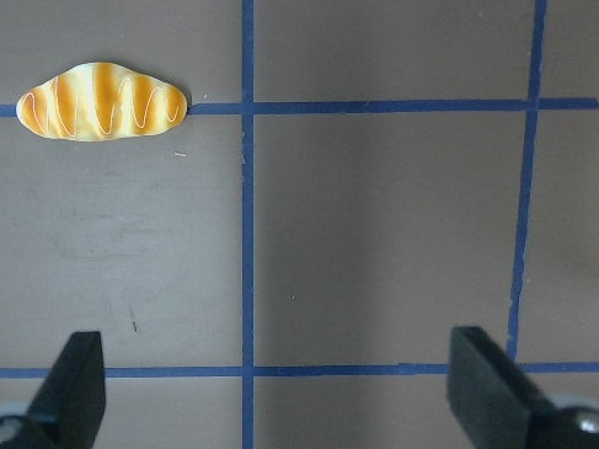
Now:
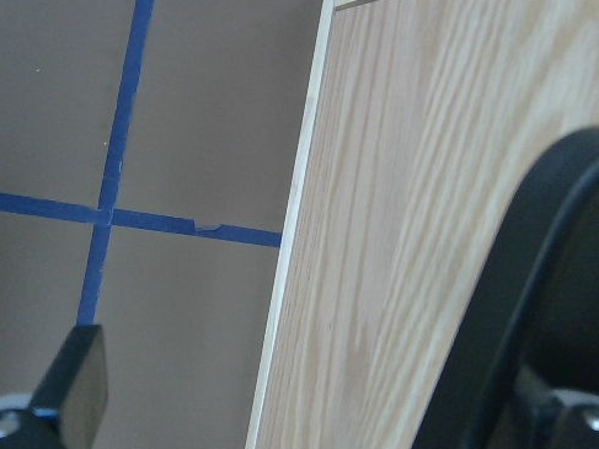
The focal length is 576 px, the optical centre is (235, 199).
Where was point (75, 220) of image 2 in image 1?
[513, 110]
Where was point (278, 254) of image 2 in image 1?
out of view
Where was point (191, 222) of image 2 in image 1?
[594, 99]
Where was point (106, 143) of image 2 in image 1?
[529, 53]
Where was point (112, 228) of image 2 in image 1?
[538, 112]
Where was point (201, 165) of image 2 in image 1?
[597, 56]
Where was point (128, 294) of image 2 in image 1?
[554, 158]
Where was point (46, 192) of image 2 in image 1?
[492, 94]
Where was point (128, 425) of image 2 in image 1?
[563, 254]
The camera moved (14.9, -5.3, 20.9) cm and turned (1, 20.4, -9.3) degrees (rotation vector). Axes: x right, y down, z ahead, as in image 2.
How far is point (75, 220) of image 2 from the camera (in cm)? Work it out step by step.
Same point in image 1: (513, 110)
Lens distortion: small
Corrected for the turn = (513, 110) rotated by (-1, -20.4, 9.3) degrees = (298, 154)
Disparity in x = 298 - 75 = 223 px
Pixels from centre = 298 - 235 = 63 px
Depth = (focal length * move right - pixels from centre * move ahead) / disparity = (576 * 14.9 - 63 * 20.9) / 223 = (8582.4 - 1316.7) / 223 = 7265.7 / 223 = 32.6 cm
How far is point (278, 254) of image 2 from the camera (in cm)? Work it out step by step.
Same point in image 1: out of view, so can't triangulate
Estimated depth ~ 36.9 cm
